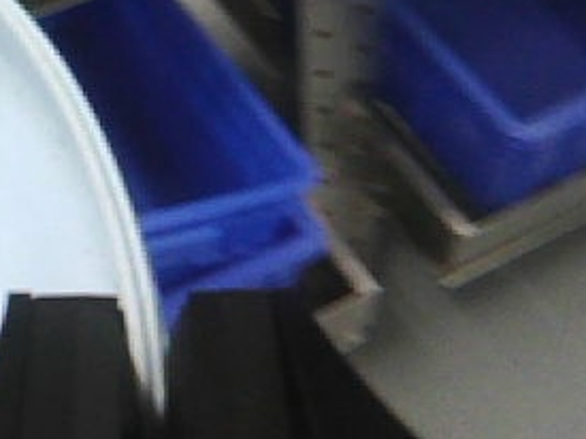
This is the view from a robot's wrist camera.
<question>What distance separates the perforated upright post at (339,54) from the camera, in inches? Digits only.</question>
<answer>37.6</answer>
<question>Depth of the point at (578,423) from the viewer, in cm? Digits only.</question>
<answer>125.8</answer>
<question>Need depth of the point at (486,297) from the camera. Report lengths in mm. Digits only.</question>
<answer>1363</answer>
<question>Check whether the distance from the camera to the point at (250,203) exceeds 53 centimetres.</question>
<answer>Yes.</answer>
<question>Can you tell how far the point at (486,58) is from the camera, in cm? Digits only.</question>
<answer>155.6</answer>
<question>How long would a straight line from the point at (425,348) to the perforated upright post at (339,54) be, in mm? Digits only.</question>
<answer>486</answer>
